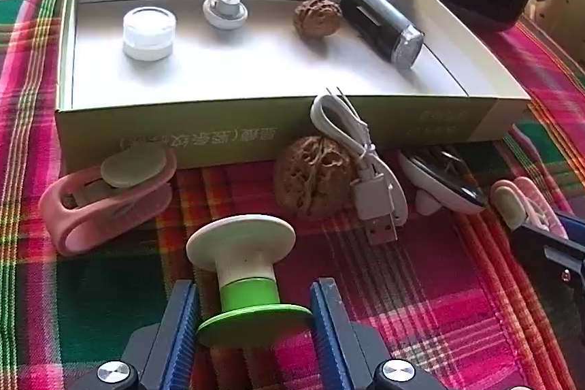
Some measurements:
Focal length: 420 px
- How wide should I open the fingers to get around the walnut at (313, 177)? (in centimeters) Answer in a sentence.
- Edge to edge, the walnut at (313, 177) spans 2.9 centimeters.
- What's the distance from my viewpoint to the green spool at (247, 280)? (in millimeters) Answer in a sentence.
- The distance between the lens and the green spool at (247, 280) is 113 millimeters.
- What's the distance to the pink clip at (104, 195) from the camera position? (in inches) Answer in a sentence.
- The z-distance from the camera to the pink clip at (104, 195) is 5.0 inches.
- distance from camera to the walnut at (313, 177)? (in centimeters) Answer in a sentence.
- The z-distance from the camera to the walnut at (313, 177) is 14.0 centimeters.
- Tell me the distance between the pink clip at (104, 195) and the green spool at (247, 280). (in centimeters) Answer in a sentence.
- The actual distance between the pink clip at (104, 195) and the green spool at (247, 280) is close to 5.3 centimeters.
